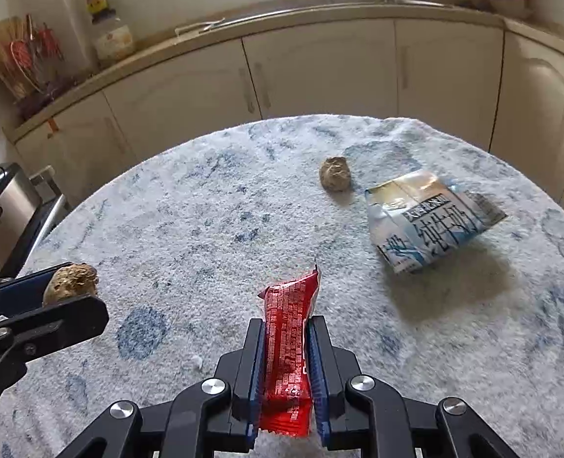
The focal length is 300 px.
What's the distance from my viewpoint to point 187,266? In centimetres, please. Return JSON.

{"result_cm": 19.3}

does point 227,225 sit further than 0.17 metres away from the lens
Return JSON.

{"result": true}

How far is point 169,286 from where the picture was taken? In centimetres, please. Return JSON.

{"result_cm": 18.3}

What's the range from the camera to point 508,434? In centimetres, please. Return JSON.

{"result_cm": 8.2}

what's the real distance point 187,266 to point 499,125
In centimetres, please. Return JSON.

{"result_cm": 110.9}

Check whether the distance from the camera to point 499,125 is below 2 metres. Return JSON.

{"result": true}

